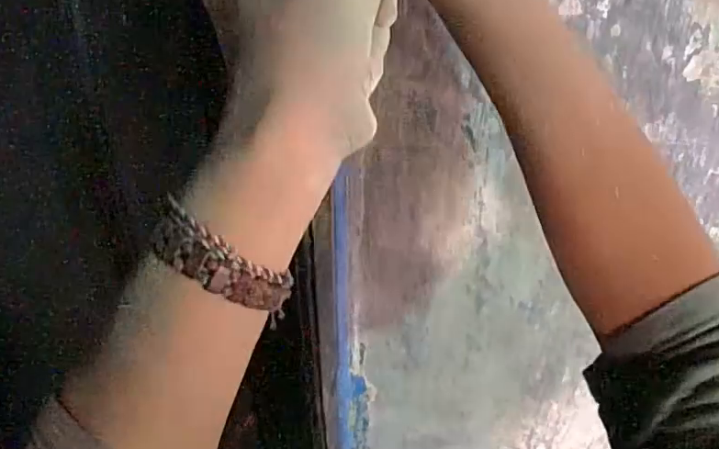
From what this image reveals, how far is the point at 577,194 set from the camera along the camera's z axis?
0.786 ft

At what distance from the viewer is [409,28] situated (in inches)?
13.63

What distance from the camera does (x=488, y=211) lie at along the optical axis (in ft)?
1.337

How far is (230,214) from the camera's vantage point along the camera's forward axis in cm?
18.1

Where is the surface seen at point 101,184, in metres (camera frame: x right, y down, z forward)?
(-0.104, -0.016, 0.209)

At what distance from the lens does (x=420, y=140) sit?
1.283ft

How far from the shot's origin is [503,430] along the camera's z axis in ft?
1.811

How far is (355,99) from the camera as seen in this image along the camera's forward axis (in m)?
0.199

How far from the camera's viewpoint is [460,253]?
0.436 m

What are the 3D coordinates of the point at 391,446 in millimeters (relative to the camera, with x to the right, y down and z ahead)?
(34, 260, 630)

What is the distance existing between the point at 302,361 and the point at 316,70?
1.123 ft

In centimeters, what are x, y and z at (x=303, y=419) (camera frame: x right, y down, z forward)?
(-5.6, 18.8, 52.5)

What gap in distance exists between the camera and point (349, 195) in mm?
435
